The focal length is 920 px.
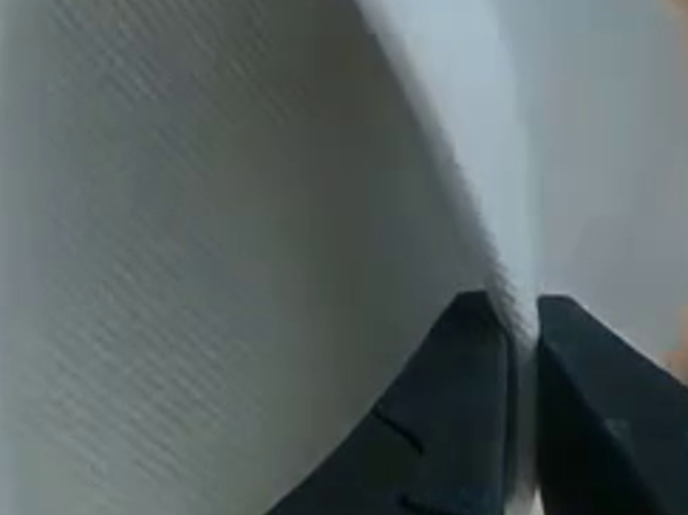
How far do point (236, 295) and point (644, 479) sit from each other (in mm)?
99

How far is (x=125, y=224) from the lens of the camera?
0.512 ft

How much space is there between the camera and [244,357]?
6.19 inches

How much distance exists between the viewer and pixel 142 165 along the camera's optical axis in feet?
0.50

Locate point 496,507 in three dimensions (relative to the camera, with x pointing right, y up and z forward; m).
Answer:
(0.011, -0.017, 0.066)

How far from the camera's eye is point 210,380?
0.16m

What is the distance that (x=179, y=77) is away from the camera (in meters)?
0.14

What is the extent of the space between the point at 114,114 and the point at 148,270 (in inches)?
1.03

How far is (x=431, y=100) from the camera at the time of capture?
103mm

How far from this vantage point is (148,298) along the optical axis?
0.16 metres

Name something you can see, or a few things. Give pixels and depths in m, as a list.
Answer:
- light grey slide (199, 154): 0.149 m

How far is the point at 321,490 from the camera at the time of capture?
6.5cm

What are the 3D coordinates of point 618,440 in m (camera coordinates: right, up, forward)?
(0.021, -0.014, 0.071)
